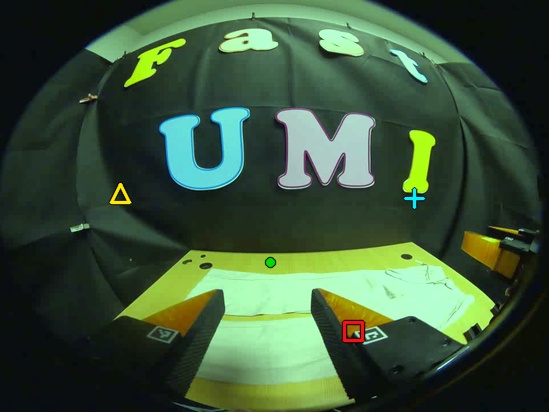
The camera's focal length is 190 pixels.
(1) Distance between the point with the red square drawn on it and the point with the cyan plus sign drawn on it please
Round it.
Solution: 80 cm
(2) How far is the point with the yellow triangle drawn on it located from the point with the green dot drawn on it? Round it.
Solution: 76 cm
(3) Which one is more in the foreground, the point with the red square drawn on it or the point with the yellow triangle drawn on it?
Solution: the point with the red square drawn on it
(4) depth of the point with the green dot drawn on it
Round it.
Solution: 71 cm
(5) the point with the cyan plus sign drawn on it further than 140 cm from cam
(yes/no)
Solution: no
